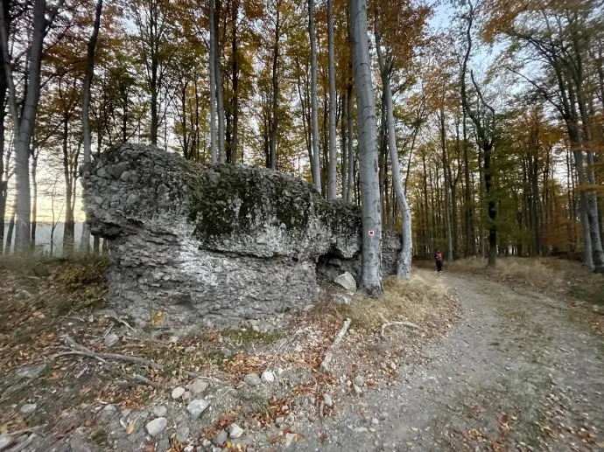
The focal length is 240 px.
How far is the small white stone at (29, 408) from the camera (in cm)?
247.3
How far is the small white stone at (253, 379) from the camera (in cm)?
303.6
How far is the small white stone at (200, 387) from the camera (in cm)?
286.1
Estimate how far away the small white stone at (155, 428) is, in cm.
242.2
